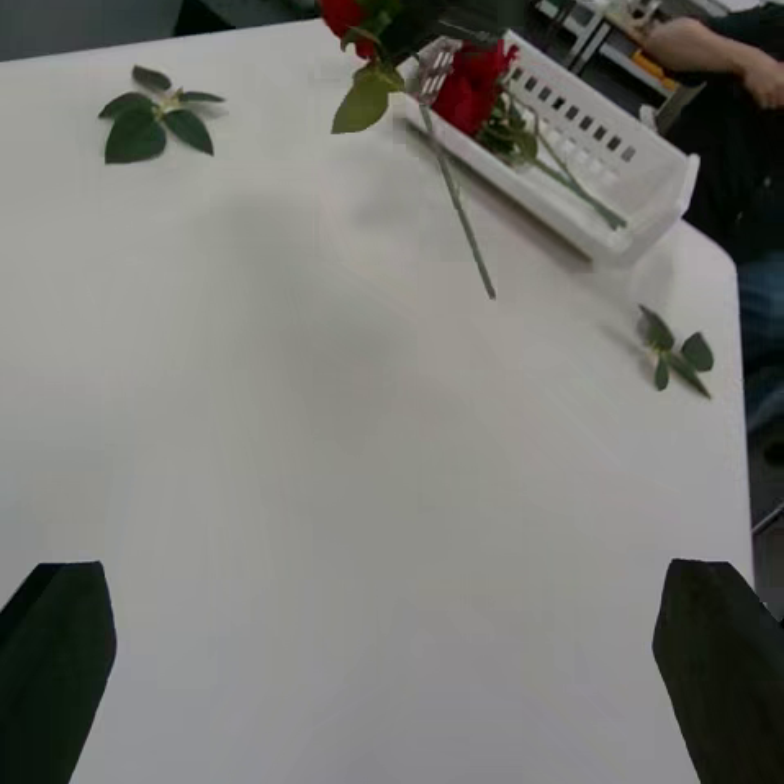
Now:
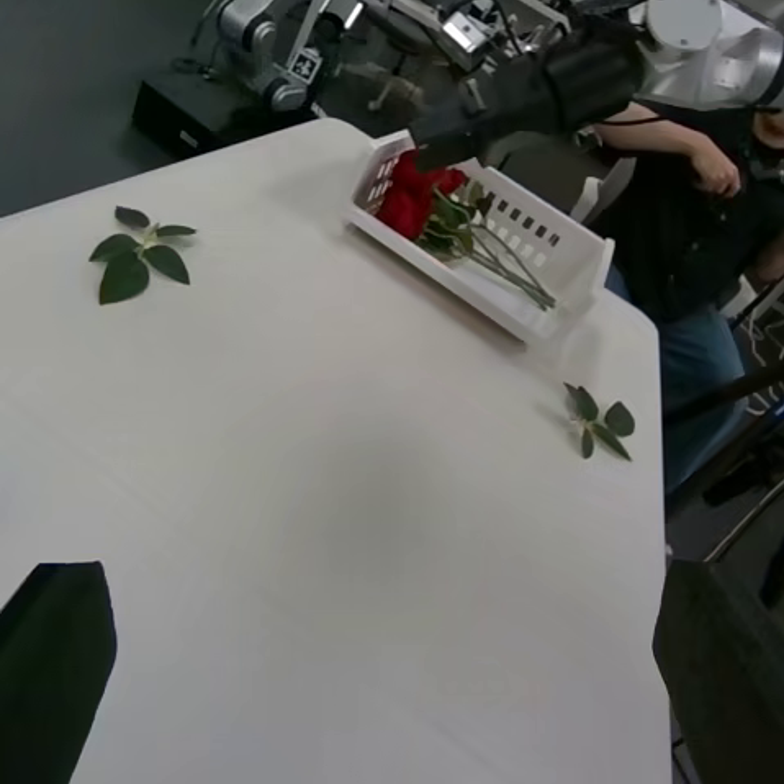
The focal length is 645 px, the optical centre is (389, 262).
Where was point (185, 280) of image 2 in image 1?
[208, 151]
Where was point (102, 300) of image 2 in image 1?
[108, 159]
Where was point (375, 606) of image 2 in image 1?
[412, 530]
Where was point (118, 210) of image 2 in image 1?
[136, 69]
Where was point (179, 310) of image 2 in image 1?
[198, 180]
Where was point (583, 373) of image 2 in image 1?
[656, 300]
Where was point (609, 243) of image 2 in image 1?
[694, 160]
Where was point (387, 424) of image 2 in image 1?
[434, 328]
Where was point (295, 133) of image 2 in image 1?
hidden
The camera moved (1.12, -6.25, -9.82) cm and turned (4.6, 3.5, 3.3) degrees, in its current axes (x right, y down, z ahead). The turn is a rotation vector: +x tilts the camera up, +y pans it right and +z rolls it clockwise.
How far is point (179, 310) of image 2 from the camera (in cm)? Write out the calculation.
In image 1: (198, 180)
Lens distortion: small
Corrected for the turn = (198, 180) rotated by (-4.6, -3.5, -3.3) degrees = (153, 243)
Parallax in y = 243 - 310 = -67 px
Pixels from centre = 243 - 262 = -19 px
Depth = (focal length * move down - pixels from centre * move ahead) / parallax = (645 * (-6.25) - (-19) * (-9.82)) / (-67) = (-4031.25 - 186.58) / (-67) = -4217.83 / (-67) = 63.0 cm
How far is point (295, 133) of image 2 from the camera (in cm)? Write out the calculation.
In image 1: hidden, so can't triangulate
Depth ≈ 110.1 cm
